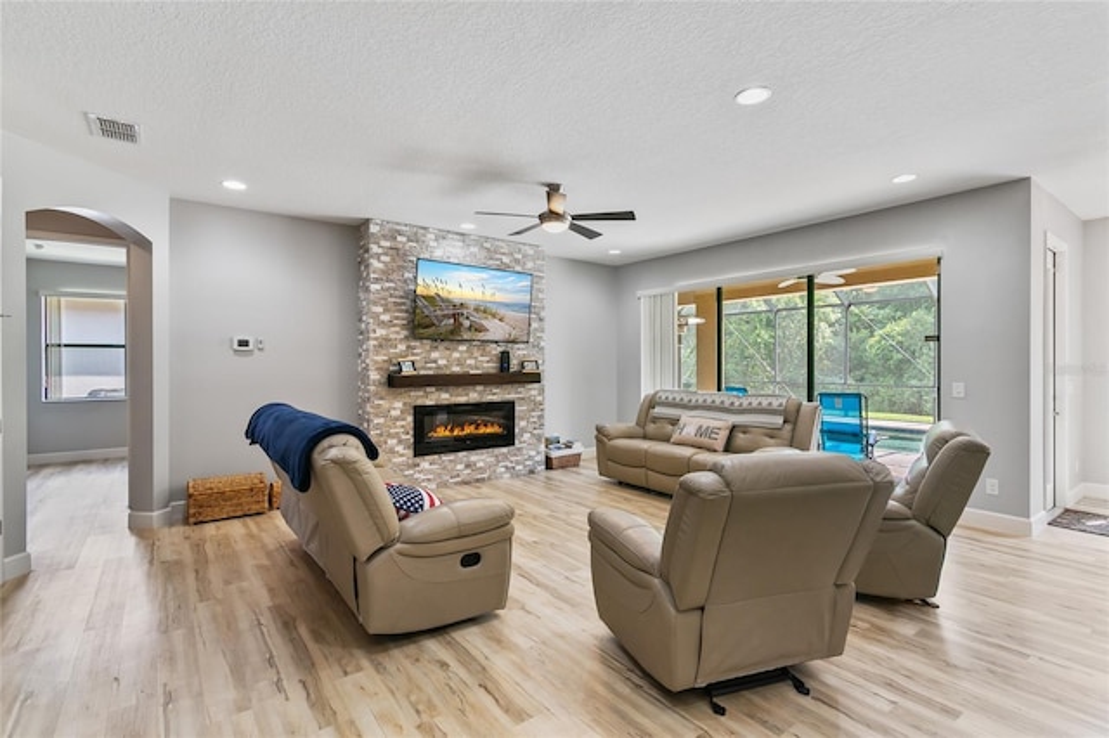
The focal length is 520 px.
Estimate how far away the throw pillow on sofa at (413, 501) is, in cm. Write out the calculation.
Edges: (391, 501), (441, 501)
Physical size ≈ 27.2 cm
Size in pixels = 441 − 391 = 50 px
Depth = focal length × physical size ÷ size in pixels = 520 × 27.2 ÷ 50 = 282.9 cm
